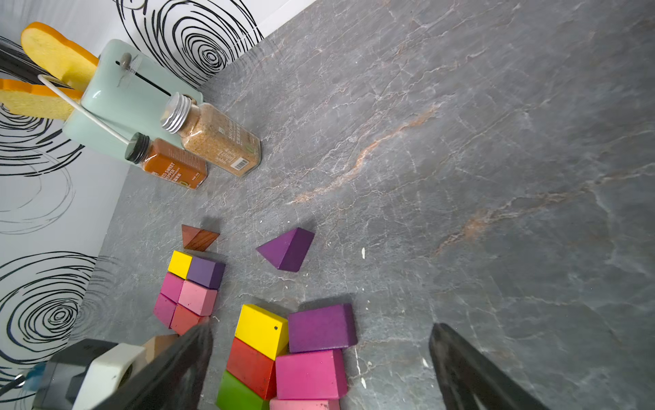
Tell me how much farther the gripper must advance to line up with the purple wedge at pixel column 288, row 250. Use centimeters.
11.0 centimeters
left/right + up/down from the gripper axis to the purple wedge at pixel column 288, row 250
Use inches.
left by 1.3 inches, down by 1.7 inches
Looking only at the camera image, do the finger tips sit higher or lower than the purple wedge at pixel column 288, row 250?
lower
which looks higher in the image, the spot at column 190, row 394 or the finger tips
the finger tips
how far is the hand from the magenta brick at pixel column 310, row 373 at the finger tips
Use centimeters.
11.4 centimeters
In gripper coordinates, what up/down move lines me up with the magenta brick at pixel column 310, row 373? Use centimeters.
down by 10.4 centimeters
